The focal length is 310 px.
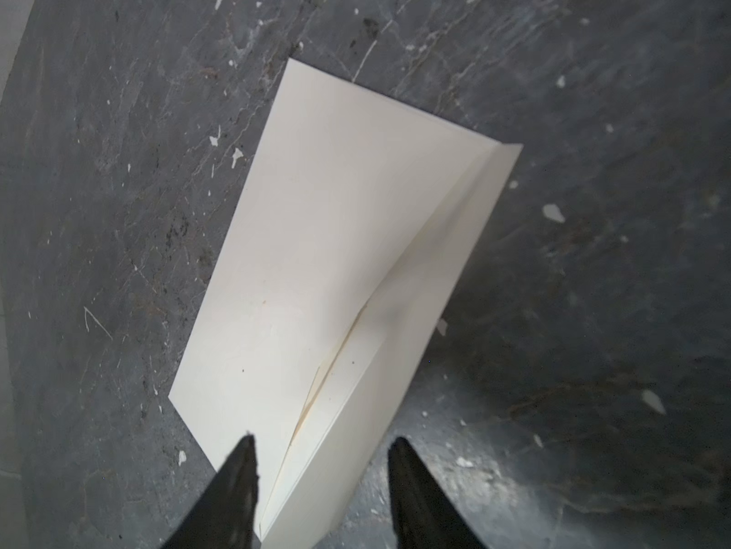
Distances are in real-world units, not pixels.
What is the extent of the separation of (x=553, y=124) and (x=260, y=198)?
13.0 cm

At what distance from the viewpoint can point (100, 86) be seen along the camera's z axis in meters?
0.249

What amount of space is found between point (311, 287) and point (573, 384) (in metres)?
0.105

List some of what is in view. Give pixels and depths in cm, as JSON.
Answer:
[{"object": "envelope", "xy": [308, 261], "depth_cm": 15.0}]

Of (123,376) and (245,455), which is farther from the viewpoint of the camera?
(123,376)

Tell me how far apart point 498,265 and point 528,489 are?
0.071 meters

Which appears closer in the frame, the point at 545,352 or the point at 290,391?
the point at 545,352

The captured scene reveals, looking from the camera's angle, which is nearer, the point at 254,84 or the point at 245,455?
the point at 245,455

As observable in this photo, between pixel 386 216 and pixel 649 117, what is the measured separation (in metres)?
0.080

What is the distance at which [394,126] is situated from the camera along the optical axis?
0.130 meters

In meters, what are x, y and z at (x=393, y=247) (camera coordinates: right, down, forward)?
(0.010, -0.010, 0.131)

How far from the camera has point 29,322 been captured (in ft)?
1.199

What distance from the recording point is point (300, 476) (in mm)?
152

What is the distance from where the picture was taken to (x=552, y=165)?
10.7cm

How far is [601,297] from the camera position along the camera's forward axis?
0.338 ft

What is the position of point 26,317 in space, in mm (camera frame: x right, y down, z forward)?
(-479, 57, 371)

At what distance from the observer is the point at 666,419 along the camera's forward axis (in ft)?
0.321

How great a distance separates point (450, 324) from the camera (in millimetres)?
122
